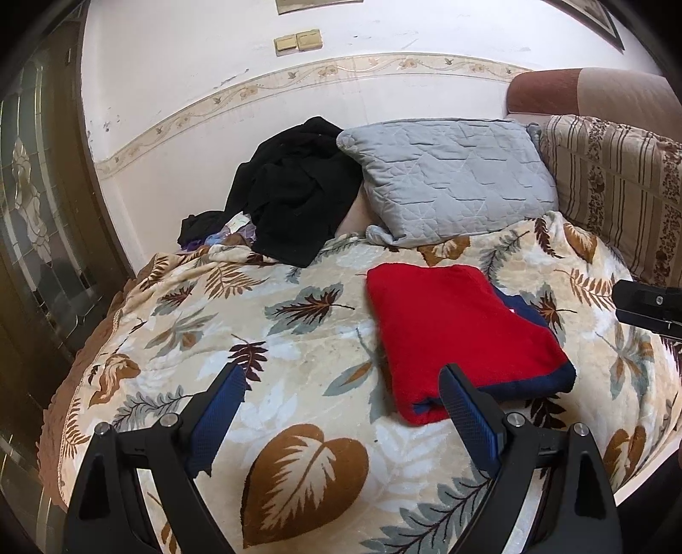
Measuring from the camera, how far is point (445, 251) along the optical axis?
52.0 cm

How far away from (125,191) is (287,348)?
1231 millimetres

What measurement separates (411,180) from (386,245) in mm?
163

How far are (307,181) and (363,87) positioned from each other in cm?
49.0

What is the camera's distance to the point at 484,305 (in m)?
0.30

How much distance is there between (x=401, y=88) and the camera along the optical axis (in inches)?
28.58

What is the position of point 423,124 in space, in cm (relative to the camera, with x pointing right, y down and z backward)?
(22.1, -44.9, -56.1)

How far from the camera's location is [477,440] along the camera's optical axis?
0.07 meters

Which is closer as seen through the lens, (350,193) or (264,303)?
(264,303)

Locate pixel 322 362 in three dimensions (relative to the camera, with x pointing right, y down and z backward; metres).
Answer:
(-0.023, 0.092, -0.341)

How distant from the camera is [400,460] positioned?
0.21m

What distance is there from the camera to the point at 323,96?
2.455ft

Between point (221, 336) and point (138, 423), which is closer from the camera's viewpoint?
point (138, 423)

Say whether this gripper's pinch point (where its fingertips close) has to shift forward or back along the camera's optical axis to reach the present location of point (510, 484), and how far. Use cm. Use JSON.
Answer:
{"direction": "back", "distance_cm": 8.8}

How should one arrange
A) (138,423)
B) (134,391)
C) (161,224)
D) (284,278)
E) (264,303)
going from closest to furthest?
(138,423) → (134,391) → (264,303) → (284,278) → (161,224)

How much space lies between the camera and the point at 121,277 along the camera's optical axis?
93.7 cm

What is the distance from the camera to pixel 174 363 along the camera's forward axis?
0.37 m

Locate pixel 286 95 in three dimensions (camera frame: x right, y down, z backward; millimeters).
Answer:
(-196, -724, -737)

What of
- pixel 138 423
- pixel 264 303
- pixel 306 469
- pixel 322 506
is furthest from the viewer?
pixel 264 303

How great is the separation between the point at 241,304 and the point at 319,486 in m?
0.37

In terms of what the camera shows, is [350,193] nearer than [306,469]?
No

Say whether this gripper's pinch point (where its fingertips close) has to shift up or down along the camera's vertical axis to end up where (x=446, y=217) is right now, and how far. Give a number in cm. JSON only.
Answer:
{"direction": "up", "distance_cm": 20.1}

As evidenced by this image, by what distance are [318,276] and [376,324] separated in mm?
198

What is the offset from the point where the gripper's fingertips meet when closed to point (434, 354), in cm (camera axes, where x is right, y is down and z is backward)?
(9.4, 2.6, -11.2)

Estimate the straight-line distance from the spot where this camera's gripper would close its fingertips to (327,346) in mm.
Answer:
239

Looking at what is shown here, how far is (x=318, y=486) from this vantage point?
0.20m

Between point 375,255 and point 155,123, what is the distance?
1.09m
